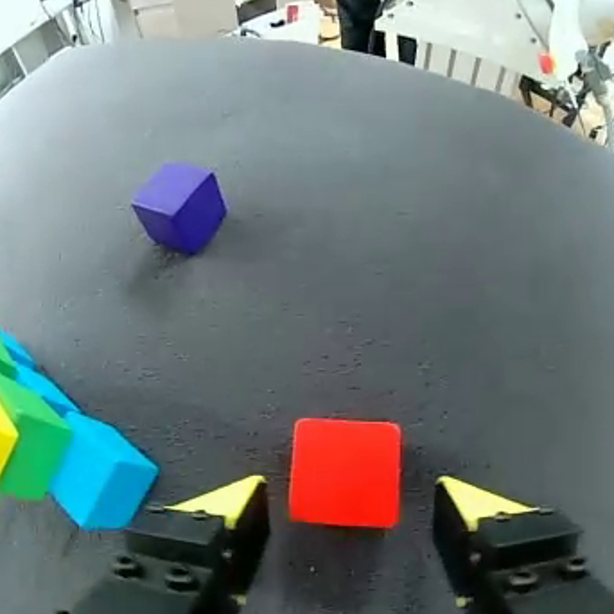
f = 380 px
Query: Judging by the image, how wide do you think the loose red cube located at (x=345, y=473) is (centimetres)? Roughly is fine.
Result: My estimate is 3 centimetres.
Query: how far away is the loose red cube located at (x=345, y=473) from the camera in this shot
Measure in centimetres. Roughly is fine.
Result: Approximately 10 centimetres.
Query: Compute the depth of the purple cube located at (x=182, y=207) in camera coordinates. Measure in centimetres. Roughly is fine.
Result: It's 14 centimetres away.
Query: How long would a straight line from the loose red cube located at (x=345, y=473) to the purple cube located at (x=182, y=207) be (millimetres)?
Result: Around 125 millimetres, point to point.
